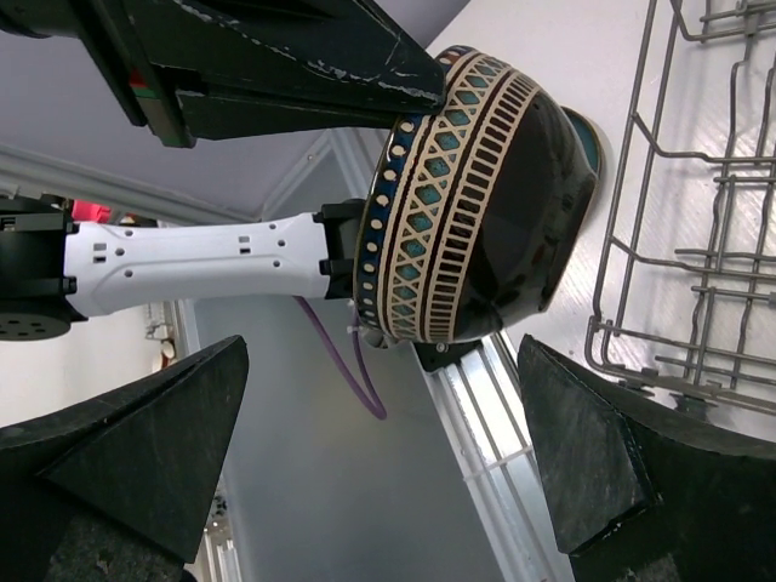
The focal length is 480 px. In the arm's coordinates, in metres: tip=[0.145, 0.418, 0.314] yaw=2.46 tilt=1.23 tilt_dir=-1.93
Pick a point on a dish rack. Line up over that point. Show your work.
Dish rack: pixel (683, 321)
Where the gripper would land: (649, 379)
Offset right in the image ≈ 0.028 m
Offset up in the image ≈ 0.042 m
Image right, in the arm's axes = (cos(yaw), sin(yaw)) = (cos(2.46), sin(2.46)) = (-0.777, 0.630)
Image up, in the arm's axes = (-sin(yaw), cos(yaw)) = (-0.630, -0.777)
Move = offset right × image right + offset up × image up = 0.028 × (-0.777, 0.630) + 0.042 × (-0.630, -0.777) = (-0.048, -0.015) m
Target = tip + move = (0.145, 0.418) + (-0.048, -0.015) = (0.097, 0.403) m
Length of the move = √((-0.048)² + (-0.015)²) = 0.050 m
Already lined up (within 0.02 m)? 0.050 ≥ 0.02, so no
